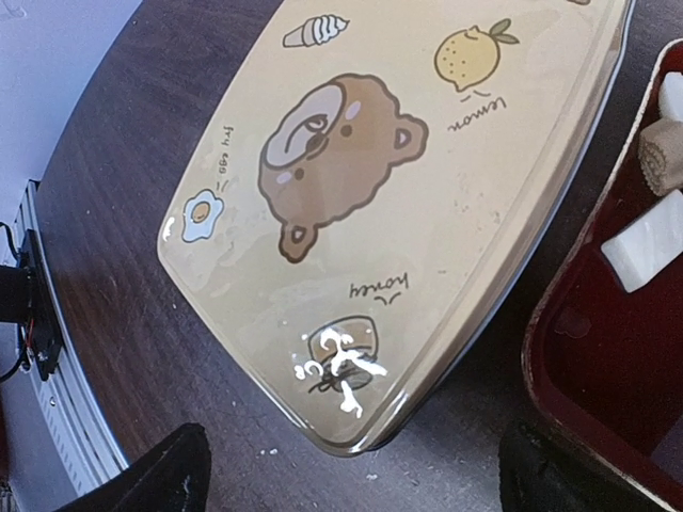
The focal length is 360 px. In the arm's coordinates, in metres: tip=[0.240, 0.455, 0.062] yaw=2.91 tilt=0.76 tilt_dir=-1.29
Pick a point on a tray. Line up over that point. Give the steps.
Tray: pixel (598, 373)
Spot straight below the gripper: (352, 447)
Gap right in the picture ≈ 0.075 m
Gap up in the picture ≈ 0.012 m
Picture right, in the arm's axes = (cos(yaw), sin(yaw)) = (cos(2.91), sin(2.91)) = (-0.973, 0.230)
Picture up, in the arm's axes = (-sin(yaw), cos(yaw)) = (-0.230, -0.973)
Move = gap right × picture right + gap up × picture up = 0.075 × (-0.973, 0.230) + 0.012 × (-0.230, -0.973) = (-0.076, 0.006) m
Target = tip + move = (0.240, 0.455) + (-0.076, 0.006) = (0.164, 0.461) m
Distance to move = √((-0.076)² + 0.006²) = 0.076 m
Lined up already (within 0.02 m)? 0.076 ≥ 0.02, so no
